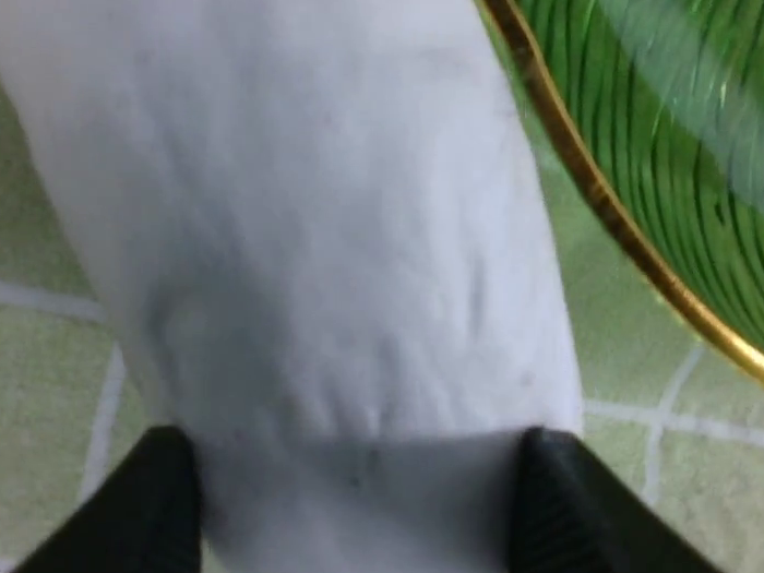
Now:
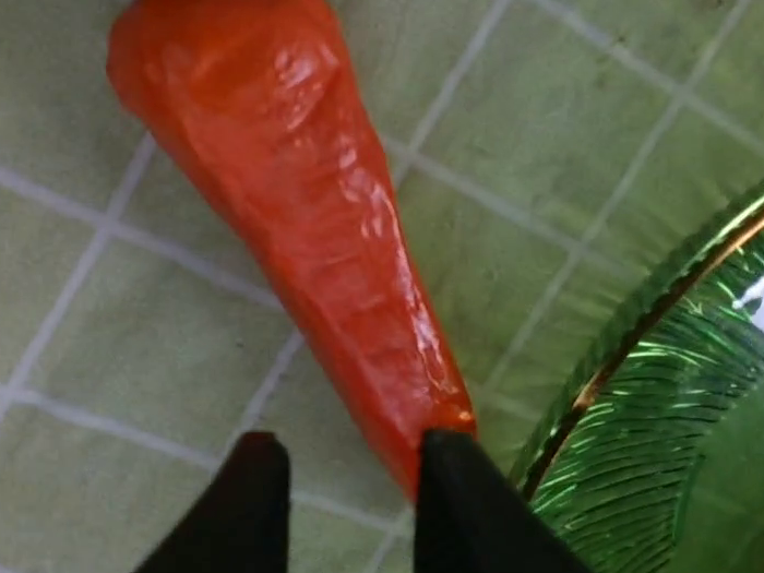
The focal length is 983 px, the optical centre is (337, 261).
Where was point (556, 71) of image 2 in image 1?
out of view
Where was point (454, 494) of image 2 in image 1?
on the gripper
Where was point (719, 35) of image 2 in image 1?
out of view
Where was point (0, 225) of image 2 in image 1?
out of view
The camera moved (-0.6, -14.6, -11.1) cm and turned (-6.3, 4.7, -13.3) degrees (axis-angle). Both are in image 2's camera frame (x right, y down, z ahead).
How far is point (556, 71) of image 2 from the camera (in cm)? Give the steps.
In image 1: out of view, so can't triangulate
Depth by eye ≈ 20.4 cm
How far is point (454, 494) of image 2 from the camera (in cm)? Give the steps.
In image 1: it moves with the camera, so can't triangulate
Depth by eye ≈ 9.7 cm
